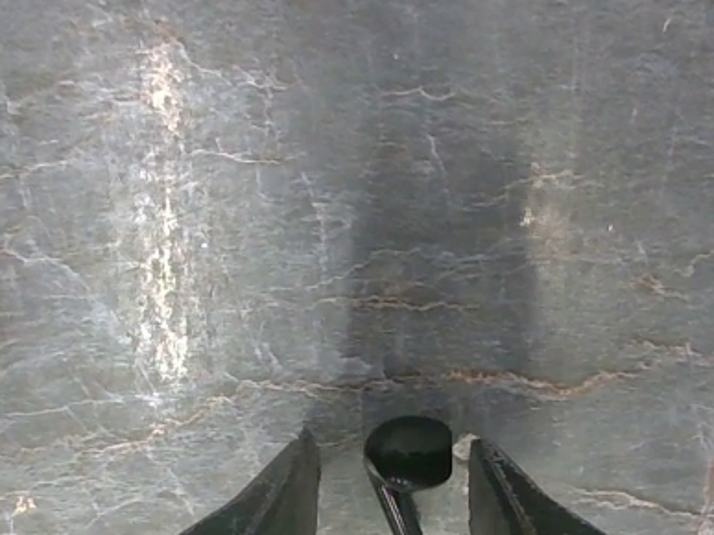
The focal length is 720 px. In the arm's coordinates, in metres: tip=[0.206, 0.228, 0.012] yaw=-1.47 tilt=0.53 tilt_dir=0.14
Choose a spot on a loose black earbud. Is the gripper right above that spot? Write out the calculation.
Loose black earbud: pixel (408, 451)
Going straight down, the gripper lands at: (393, 456)
Error right in the picture ≈ 0.003 m
Error up in the picture ≈ 0.005 m
Picture right, in the arm's axes = (cos(yaw), sin(yaw)) = (cos(-1.47), sin(-1.47)) = (0.101, -0.995)
Picture up, in the arm's axes = (-sin(yaw), cos(yaw)) = (0.995, 0.101)
Move = error right × picture right + error up × picture up = 0.003 × (0.101, -0.995) + 0.005 × (0.995, 0.101) = (0.005, -0.002) m
Goal = tip + move = (0.206, 0.228) + (0.005, -0.002) = (0.211, 0.226) m
Length of the move = √(0.005² + (-0.002)²) = 0.005 m
Lined up (within 0.02 m)? 0.005 < 0.02, so yes
